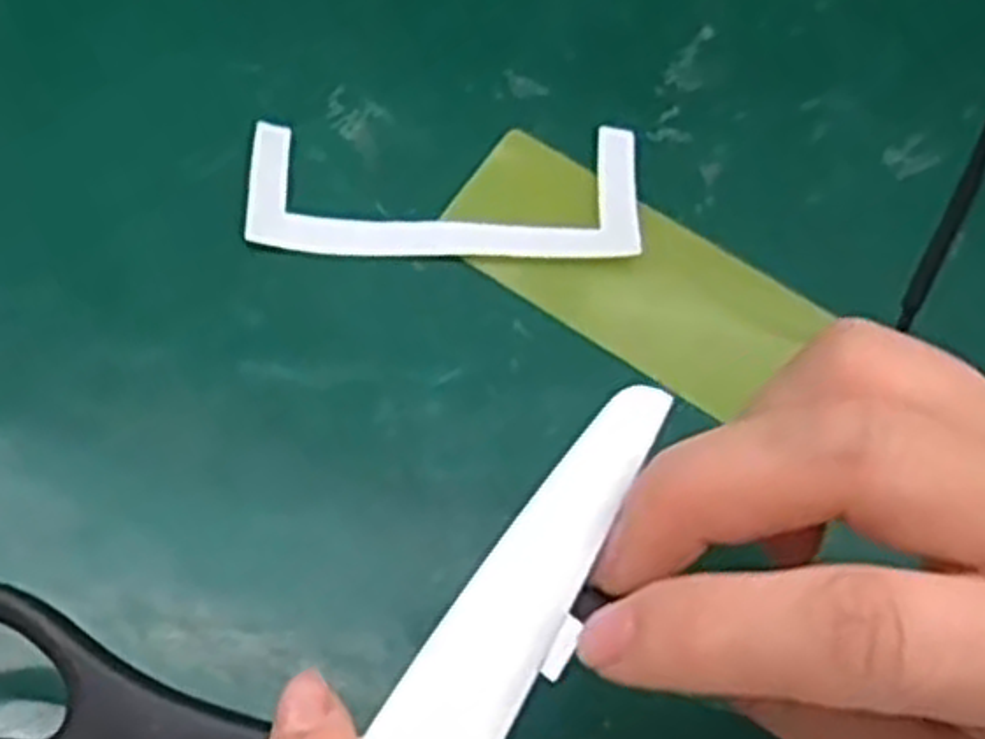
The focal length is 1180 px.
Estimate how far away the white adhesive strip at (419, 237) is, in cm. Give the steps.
Edge pixels: (246, 190), (638, 195)
Real size ≈ 9.9 cm
Size in the image = √((638 - 246)² + (195 - 190)²) = 392 px
Depth = focal length × real size / size in the image = 1180 × 9.9 / 392 = 29.8 cm
